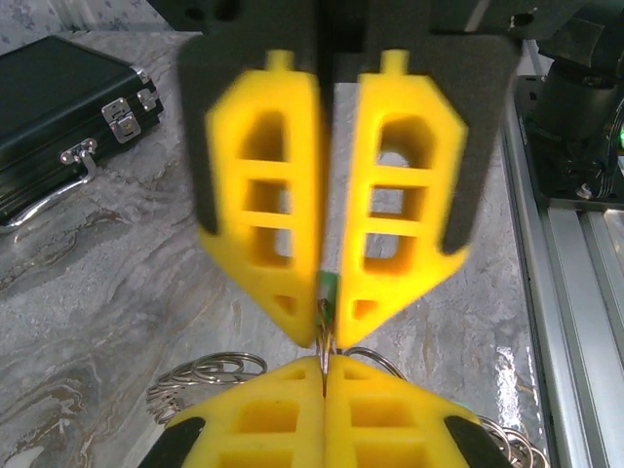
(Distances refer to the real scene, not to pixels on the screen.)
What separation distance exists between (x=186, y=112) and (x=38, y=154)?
35.0 centimetres

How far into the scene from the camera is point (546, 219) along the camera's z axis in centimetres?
30.9

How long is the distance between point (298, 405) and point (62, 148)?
1.255ft

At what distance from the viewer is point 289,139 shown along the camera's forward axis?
0.238 ft

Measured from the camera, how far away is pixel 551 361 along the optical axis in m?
0.237

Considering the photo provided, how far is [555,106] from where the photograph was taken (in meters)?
0.331

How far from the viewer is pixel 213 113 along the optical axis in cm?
7.2

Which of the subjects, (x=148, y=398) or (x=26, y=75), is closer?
(x=148, y=398)

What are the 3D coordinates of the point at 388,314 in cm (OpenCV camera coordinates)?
(1.6, 1.8, 8.6)

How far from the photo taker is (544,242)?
29.4 cm

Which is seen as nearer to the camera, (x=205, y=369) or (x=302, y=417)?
(x=302, y=417)

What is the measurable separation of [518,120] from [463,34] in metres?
0.384

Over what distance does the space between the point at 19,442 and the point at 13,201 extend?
21.0 cm

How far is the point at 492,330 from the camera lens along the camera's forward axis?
0.824ft

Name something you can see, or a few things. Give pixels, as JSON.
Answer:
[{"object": "green-headed key", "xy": [330, 289]}]

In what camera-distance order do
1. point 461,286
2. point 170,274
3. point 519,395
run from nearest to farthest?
point 519,395, point 461,286, point 170,274

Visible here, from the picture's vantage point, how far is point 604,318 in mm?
250

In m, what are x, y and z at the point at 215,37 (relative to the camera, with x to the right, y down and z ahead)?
(-0.018, -0.036, 0.069)
